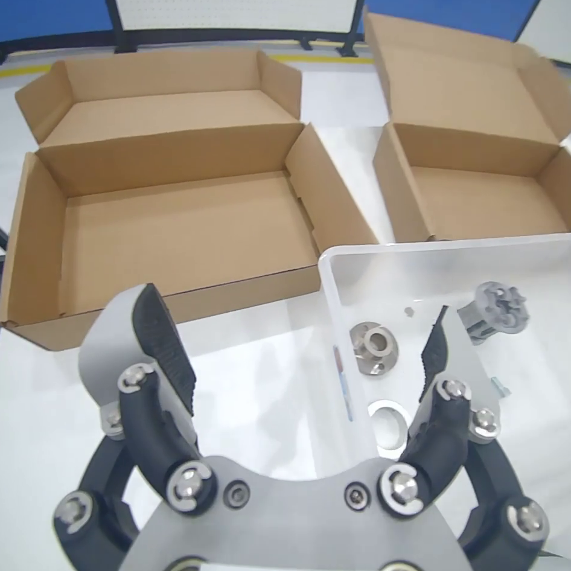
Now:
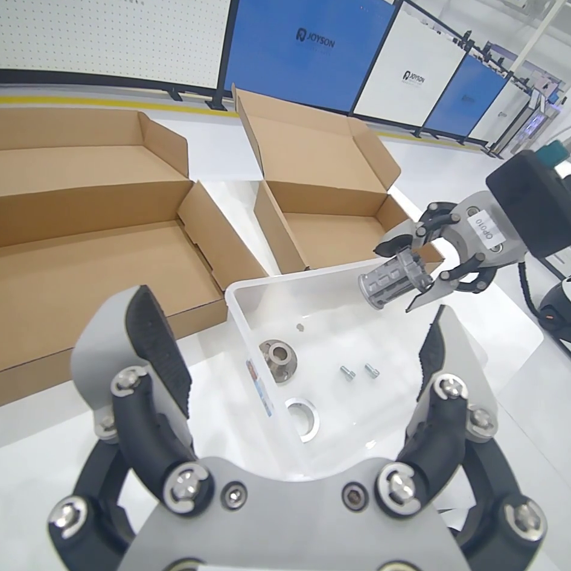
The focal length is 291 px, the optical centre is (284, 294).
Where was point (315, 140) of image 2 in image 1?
[466, 73]
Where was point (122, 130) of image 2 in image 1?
[241, 71]
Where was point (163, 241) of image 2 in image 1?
[266, 193]
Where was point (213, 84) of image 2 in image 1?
[346, 28]
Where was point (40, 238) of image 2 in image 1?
[150, 184]
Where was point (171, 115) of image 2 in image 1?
[299, 65]
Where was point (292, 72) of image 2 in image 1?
[441, 4]
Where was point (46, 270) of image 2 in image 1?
[152, 216]
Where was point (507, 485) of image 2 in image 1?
on the gripper
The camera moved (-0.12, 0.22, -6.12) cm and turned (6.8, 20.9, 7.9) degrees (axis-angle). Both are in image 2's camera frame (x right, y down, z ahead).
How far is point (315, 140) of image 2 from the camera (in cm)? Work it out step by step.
Match in image 1: (466, 73)
Lens distortion: too large to triangulate
Depth by eye ≈ 63.7 cm
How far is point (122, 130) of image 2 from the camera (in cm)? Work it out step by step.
Match in image 1: (241, 71)
Lens distortion: too large to triangulate
Depth by eye ≈ 51.0 cm
